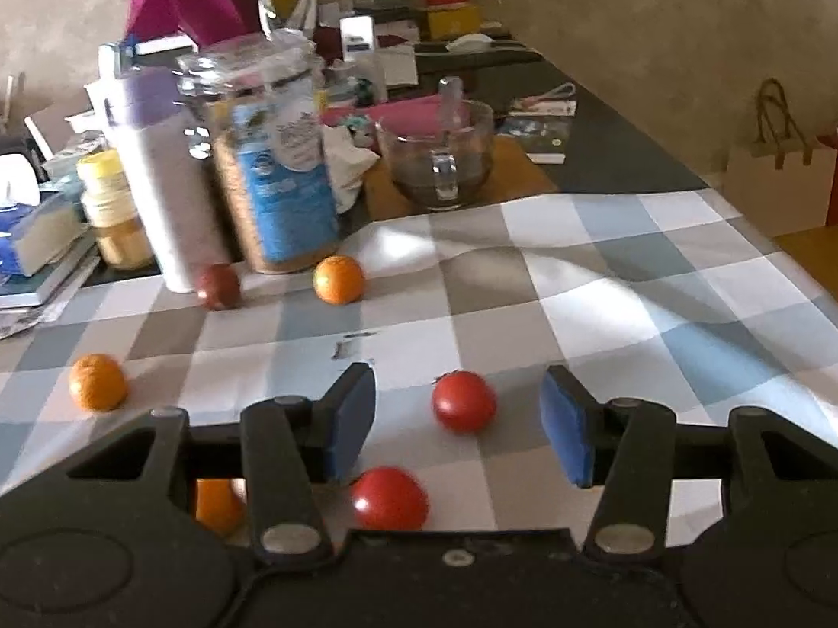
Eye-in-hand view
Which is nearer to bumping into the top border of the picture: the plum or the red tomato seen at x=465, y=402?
The plum.
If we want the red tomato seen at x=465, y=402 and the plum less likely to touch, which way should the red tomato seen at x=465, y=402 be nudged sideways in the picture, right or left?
Right.
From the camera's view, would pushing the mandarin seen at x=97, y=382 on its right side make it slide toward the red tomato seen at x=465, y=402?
No.
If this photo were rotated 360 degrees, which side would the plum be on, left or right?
Left.
